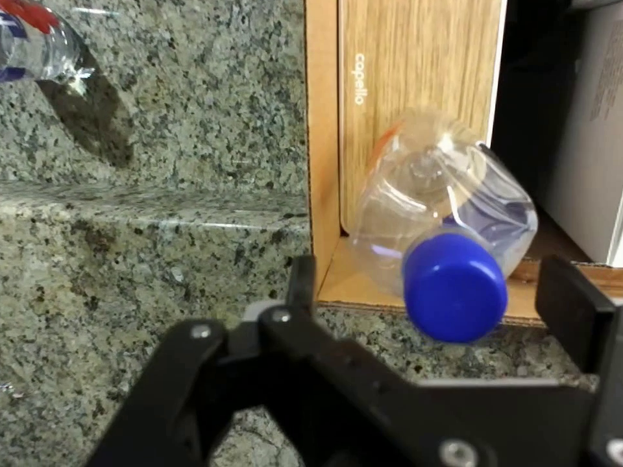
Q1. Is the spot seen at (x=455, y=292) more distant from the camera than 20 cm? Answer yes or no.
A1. no

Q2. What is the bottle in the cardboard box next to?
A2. It is next to a wood-grain item marked "capello".

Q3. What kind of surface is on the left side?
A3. It is a speckled grey-green surface that looks like granite.

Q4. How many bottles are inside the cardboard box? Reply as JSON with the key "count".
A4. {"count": 1}

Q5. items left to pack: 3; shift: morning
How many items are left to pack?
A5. 3 items

